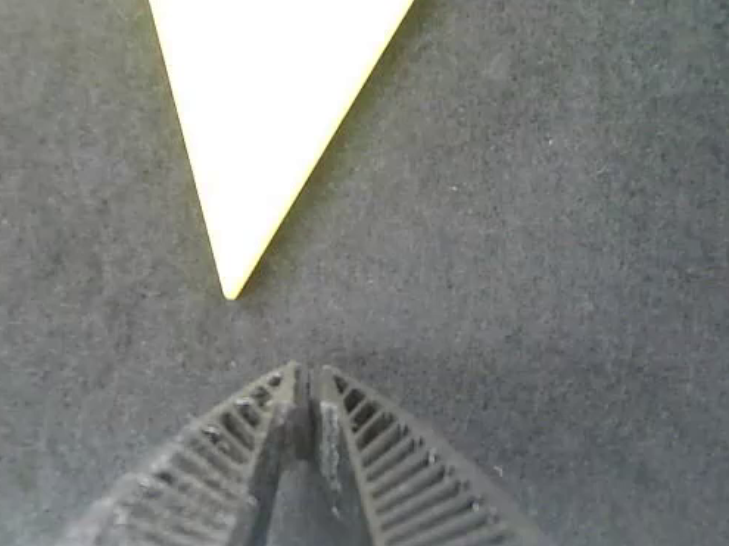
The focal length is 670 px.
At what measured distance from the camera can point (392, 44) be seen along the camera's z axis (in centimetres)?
14.4

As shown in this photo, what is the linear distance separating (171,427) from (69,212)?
0.049 meters

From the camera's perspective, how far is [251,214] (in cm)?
13.8

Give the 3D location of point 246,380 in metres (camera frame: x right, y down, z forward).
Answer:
(-0.024, 0.022, 0.135)

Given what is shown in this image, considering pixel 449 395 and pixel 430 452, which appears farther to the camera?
pixel 449 395

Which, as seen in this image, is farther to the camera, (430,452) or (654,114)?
(654,114)

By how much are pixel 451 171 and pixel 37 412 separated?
97mm

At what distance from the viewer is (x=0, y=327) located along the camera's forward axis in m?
0.133

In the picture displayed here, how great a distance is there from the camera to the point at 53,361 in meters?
0.133

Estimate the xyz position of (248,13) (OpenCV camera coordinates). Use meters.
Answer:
(-0.025, -0.055, 0.143)

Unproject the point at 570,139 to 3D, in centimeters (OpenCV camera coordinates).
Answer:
(4.4, -2.8, 14.4)

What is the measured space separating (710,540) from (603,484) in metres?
0.025

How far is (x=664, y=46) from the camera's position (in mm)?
146

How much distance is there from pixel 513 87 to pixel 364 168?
36mm

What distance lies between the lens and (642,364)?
0.139 metres

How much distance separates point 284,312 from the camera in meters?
0.137

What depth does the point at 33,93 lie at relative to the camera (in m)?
0.138

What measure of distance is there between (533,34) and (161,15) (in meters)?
0.079

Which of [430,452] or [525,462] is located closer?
[430,452]

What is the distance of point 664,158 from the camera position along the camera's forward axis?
14.4 cm

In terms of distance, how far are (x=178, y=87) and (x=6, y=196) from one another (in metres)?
0.042
